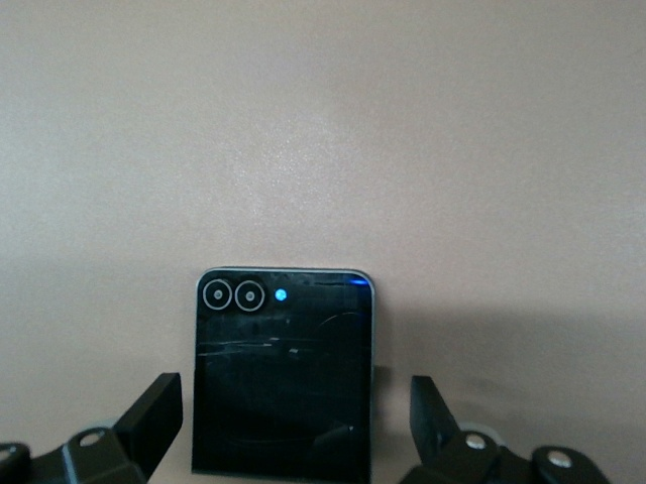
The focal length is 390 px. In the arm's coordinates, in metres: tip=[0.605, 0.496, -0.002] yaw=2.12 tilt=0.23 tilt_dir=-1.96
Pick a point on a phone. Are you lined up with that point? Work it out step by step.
Phone: pixel (282, 373)
Where the gripper would land: (299, 385)
Offset right in the picture: about -0.005 m
Offset up in the picture: about 0.008 m
Picture right, in the arm's axes = (cos(yaw), sin(yaw)) = (cos(2.12), sin(2.12)) = (-0.522, 0.853)
Picture up, in the arm's axes = (-sin(yaw), cos(yaw)) = (-0.853, -0.522)
Move = offset right * picture right + offset up * picture up = -0.005 * (-0.522, 0.853) + 0.008 * (-0.853, -0.522) = (-0.004, -0.008) m
Goal = tip + move = (0.605, 0.496) + (-0.004, -0.008) = (0.601, 0.488) m
Length of the move = sqrt((-0.004)^2 + (-0.008)^2) = 0.009 m
Lined up (within 0.02 m)? 0.009 < 0.02, so yes
